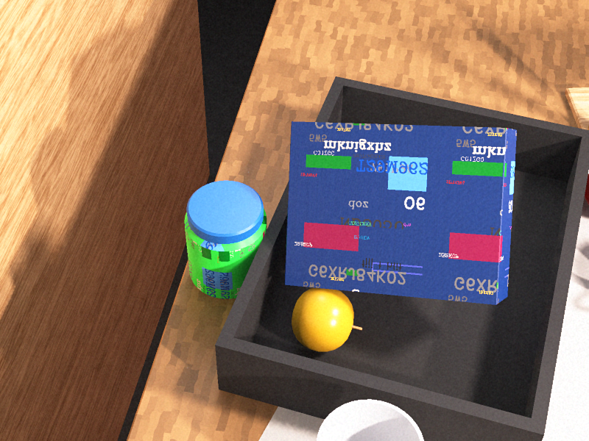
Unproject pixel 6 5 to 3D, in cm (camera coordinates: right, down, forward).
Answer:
(-31.6, -23.6, 109.5)

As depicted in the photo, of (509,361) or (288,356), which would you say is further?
(509,361)

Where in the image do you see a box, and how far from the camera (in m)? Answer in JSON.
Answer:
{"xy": [401, 209], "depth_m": 0.932}

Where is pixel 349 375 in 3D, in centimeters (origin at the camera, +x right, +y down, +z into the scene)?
(4.9, 13.9, 89.2)

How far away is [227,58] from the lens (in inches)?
101.57

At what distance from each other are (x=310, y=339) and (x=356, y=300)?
9.9 cm

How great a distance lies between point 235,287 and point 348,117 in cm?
28.3

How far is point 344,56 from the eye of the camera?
4.310ft

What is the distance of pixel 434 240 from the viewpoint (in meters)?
0.922

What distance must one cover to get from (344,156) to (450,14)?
511mm

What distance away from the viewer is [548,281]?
106.0 centimetres

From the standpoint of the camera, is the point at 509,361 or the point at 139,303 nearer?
the point at 509,361

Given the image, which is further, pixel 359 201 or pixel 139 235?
pixel 139 235

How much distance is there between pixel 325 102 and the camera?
1.138m

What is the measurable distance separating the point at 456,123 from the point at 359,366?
326 millimetres

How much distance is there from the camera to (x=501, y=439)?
34.66 inches

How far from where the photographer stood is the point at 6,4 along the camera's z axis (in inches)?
43.19

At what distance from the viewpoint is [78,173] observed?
4.625ft
